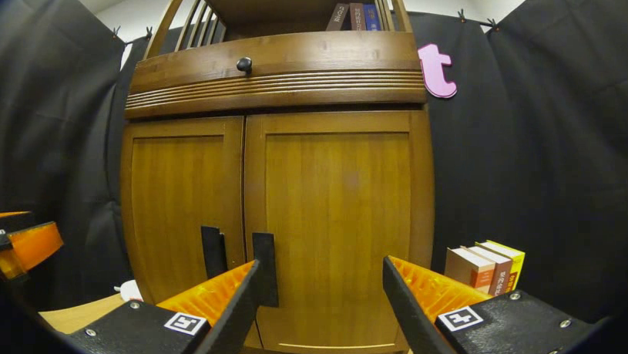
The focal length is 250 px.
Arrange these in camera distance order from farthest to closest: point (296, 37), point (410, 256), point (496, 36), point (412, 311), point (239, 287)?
point (496, 36)
point (296, 37)
point (410, 256)
point (239, 287)
point (412, 311)

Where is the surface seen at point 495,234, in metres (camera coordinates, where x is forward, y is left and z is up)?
(0.833, -0.776, -0.317)

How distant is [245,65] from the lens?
36.5 centimetres

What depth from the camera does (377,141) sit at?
35.0cm

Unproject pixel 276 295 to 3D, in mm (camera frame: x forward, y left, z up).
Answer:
(343, 59, -211)

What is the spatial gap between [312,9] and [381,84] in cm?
67.5

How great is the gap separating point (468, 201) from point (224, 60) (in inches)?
39.70

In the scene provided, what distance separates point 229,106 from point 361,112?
21.6 cm

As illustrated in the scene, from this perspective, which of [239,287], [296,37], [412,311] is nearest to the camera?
[412,311]

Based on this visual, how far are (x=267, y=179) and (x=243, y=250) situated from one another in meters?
0.141

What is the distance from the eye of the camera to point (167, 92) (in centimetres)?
39.3

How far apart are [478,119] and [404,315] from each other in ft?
3.571

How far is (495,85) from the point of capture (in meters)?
0.866

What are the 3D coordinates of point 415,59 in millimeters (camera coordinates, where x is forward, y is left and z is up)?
(349, -175, 222)

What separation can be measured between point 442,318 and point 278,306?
0.341 m

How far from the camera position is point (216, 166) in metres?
0.383

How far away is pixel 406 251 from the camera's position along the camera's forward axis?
34.2 cm

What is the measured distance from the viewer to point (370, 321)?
35.2 cm

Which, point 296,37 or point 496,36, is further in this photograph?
point 496,36

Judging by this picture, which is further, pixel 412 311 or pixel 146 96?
pixel 146 96

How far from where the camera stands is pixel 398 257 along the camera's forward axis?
34.3 centimetres

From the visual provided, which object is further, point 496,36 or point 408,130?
point 496,36

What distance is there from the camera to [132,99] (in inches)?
15.72
